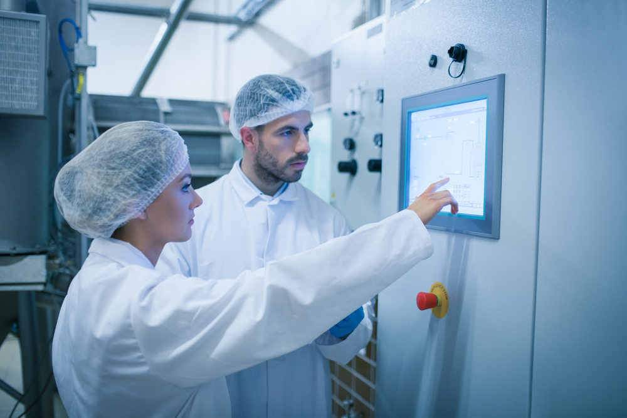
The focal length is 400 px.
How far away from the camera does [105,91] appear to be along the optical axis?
14.7 feet

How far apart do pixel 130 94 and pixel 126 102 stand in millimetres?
1475

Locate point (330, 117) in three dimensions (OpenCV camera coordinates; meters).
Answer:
(0.09, -0.47, 2.05)

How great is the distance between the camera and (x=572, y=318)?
0.68 metres

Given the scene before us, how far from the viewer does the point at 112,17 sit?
438 centimetres

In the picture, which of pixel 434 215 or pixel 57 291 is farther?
pixel 57 291

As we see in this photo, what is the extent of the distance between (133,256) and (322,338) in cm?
64

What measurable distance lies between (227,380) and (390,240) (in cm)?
68

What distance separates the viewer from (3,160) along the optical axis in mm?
1491

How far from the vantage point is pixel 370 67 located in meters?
1.53

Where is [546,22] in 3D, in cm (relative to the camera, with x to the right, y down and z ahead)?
(41, -33, 71)

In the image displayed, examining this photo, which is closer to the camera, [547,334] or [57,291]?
[547,334]

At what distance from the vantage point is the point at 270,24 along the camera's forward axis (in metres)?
3.45

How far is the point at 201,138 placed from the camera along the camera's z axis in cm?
266

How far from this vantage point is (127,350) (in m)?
0.72

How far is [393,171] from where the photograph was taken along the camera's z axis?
3.65 feet

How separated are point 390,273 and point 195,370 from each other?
1.30ft

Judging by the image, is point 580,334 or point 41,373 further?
point 41,373

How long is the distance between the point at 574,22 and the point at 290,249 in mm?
884

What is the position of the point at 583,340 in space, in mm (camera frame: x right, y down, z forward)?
(454, 221, 676)

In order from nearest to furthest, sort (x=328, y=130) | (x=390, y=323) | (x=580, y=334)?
1. (x=580, y=334)
2. (x=390, y=323)
3. (x=328, y=130)

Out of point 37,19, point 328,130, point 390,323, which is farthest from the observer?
point 328,130

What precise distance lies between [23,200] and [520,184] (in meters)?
1.69
